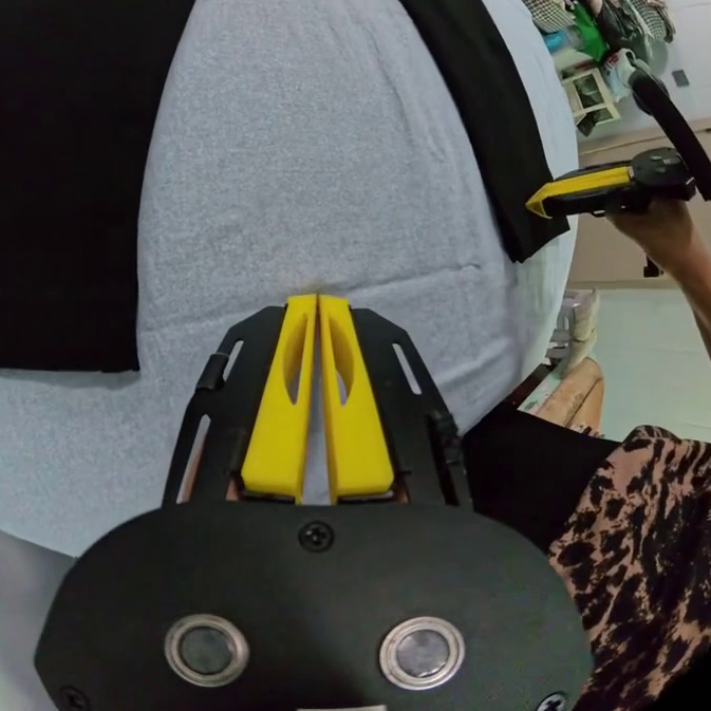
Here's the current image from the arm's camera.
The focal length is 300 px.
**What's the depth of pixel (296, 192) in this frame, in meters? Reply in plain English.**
In camera coordinates, pixel (296, 192) has a depth of 0.157 m.

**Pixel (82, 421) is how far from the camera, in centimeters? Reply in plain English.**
In camera coordinates, pixel (82, 421) has a depth of 11.7 cm.

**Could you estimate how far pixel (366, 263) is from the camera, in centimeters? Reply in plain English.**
The distance from the camera to pixel (366, 263) is 19.1 cm.

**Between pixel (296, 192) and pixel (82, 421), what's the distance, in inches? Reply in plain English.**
A straight line from pixel (296, 192) to pixel (82, 421) would be 7.1 in long.

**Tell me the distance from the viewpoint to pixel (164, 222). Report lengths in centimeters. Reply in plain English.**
The depth of pixel (164, 222) is 12.2 cm.

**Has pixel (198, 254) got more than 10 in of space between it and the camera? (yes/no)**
No.

